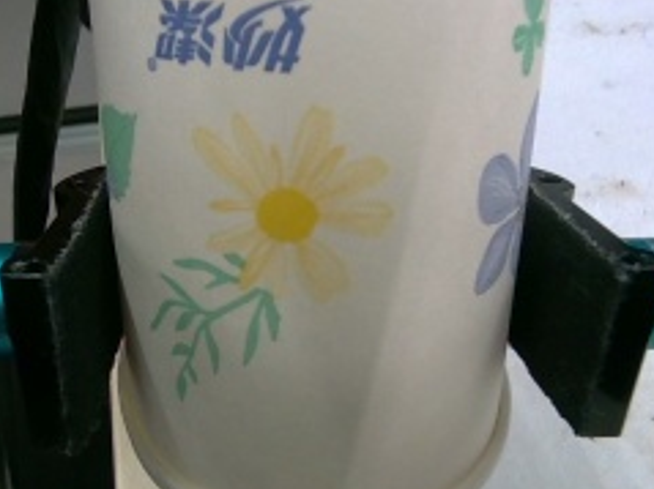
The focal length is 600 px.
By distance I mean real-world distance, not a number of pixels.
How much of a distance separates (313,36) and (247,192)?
0.063 feet

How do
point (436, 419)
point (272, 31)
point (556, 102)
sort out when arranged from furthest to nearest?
point (556, 102), point (436, 419), point (272, 31)

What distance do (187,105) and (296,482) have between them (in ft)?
0.176

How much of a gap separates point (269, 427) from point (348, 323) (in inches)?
0.74

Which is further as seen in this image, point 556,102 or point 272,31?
point 556,102

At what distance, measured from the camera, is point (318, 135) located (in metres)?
0.068

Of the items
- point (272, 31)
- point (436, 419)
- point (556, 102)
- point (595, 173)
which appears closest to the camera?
point (272, 31)

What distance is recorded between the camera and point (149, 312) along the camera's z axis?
82 mm

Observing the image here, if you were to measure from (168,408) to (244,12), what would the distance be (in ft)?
0.184

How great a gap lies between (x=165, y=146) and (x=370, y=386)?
4.1 centimetres

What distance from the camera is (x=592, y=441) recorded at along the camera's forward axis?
19.1 centimetres

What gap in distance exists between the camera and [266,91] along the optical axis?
0.218 ft

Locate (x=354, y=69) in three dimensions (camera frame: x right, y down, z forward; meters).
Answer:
(0.003, -0.019, 0.066)

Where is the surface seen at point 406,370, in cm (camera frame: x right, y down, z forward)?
(1.0, 1.7, 8.1)

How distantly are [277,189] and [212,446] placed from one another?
40 mm

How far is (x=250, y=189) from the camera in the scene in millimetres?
71

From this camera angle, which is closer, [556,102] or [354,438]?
[354,438]

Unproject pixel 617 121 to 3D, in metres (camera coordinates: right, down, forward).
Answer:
(0.141, -0.061, 0.309)

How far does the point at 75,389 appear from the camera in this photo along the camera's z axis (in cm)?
7.7

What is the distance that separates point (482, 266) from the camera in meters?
0.083

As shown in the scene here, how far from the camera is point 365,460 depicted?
8.4 cm

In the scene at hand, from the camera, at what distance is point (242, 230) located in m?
0.073

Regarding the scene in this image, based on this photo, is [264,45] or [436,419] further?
[436,419]
